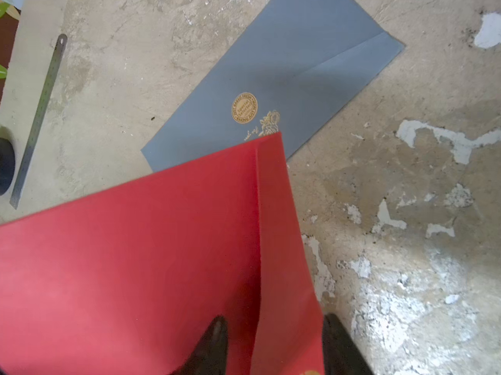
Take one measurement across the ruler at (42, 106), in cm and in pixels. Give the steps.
Actual span ≈ 22.3 cm
Edges: (12, 206), (64, 34)
Span in the image = sqrt((64 - 12)^2 + (206 - 34)^2) = 180 px
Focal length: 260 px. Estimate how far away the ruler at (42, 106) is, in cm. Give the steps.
Distance = focal length * actual span / span in the image = 260 * 22.3 / 180 = 32.2 cm
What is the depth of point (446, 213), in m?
0.164
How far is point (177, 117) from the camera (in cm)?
24.8
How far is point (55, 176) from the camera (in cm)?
31.6
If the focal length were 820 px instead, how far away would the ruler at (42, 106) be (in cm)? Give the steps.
Distance = focal length * actual span / span in the image = 820 * 22.3 / 180 = 101.6 cm
